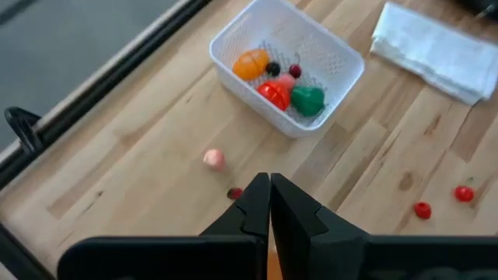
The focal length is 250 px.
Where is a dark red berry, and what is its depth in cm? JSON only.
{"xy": [294, 69], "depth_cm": 42.7}
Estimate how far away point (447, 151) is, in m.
0.428
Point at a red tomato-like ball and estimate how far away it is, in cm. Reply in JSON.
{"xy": [272, 89], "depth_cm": 37.9}
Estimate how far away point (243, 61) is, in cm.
40.8
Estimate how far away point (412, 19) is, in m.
0.479
